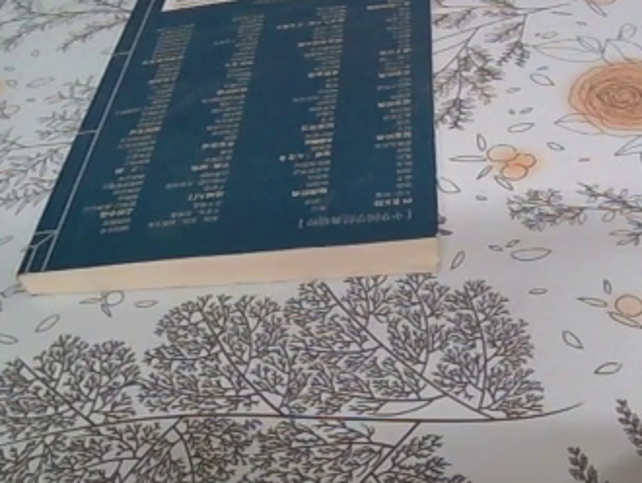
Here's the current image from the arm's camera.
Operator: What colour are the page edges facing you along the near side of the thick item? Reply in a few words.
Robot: Pale cream
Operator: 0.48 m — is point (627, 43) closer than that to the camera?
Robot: yes
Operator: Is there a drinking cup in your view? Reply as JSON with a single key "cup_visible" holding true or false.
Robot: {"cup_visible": false}
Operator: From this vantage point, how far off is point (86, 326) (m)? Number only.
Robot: 0.227
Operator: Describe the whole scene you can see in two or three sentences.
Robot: A thick dark blue book lies on a white surface, with columns of light-coloured text on its cover. The surface is decorated with dark, branching plant drawings, scattered leaf outlines and a few orange flowers and berries.
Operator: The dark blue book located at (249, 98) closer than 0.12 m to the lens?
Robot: no
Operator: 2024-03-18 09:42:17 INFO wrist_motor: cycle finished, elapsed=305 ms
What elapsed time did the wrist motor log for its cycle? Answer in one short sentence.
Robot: The logged elapsed time was 305 ms.
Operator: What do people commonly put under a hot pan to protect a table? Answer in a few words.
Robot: A trivet or heatproof mat
